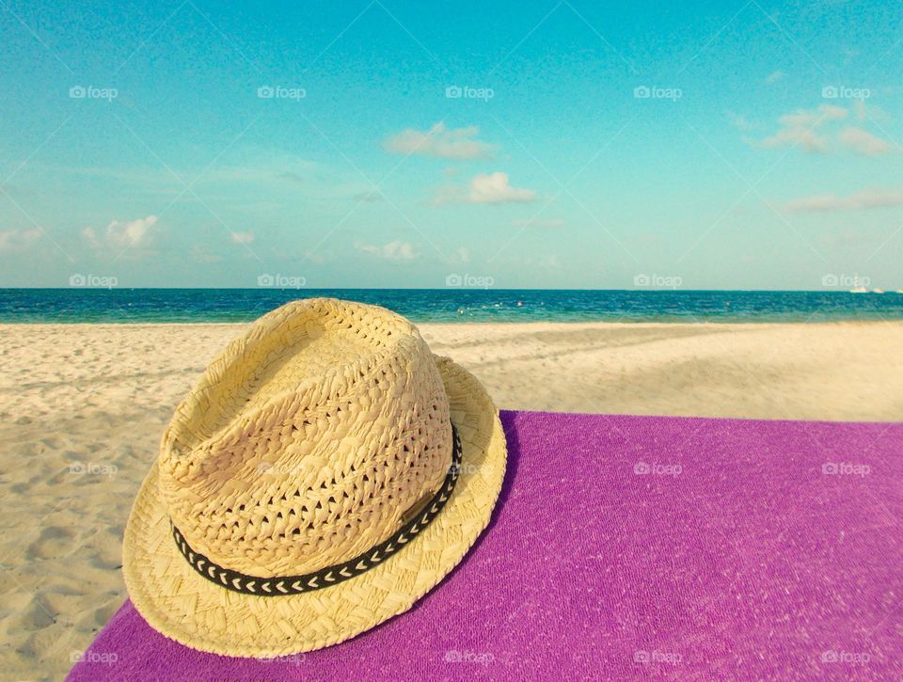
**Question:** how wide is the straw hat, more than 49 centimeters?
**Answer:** no

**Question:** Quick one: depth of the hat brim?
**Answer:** The image puts the hat brim at a depth of 45.1 centimeters.

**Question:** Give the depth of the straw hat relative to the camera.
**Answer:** The distance between the lens and the straw hat is 43.6 centimeters.

